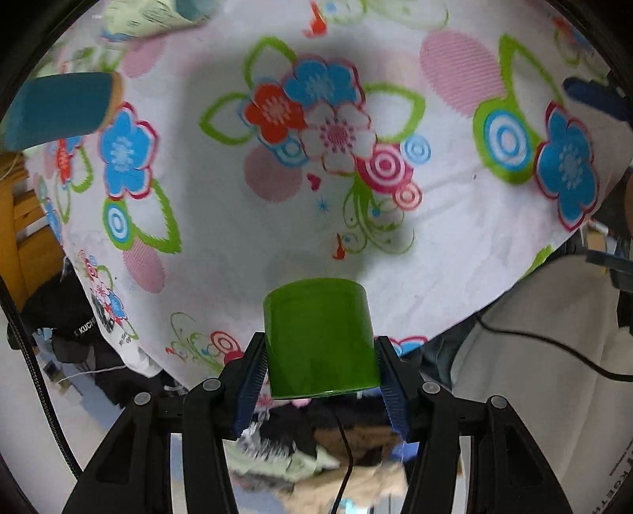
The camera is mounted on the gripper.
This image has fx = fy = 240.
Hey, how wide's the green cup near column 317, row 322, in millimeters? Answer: Roughly 47 millimeters.
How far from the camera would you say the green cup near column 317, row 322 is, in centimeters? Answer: About 9.5 centimeters.
